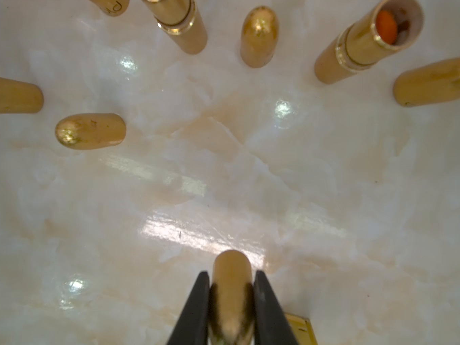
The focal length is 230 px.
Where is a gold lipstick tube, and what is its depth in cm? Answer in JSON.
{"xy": [358, 47], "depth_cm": 8.7}
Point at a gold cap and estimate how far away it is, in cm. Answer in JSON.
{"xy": [449, 79], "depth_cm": 9.9}
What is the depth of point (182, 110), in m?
0.140
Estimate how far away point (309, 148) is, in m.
0.138
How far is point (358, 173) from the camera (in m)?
0.138
